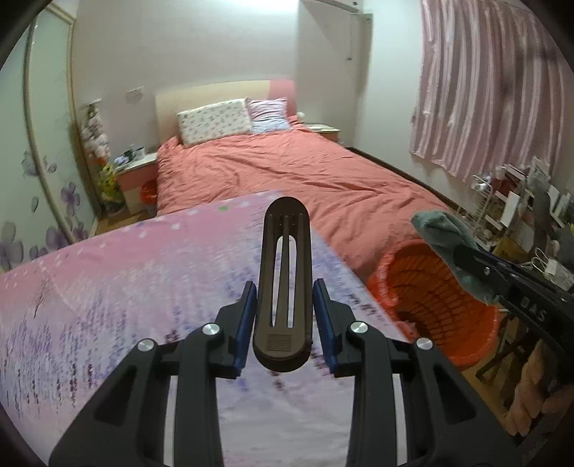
Point <280, 158> is at a depth of 1.46 m.
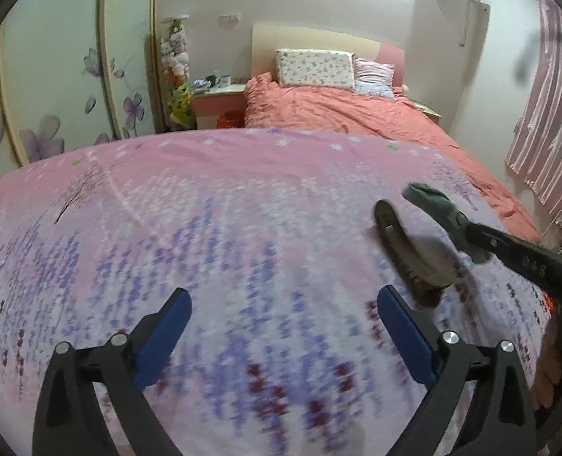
Point <297, 54> is at a depth of 1.50 m.
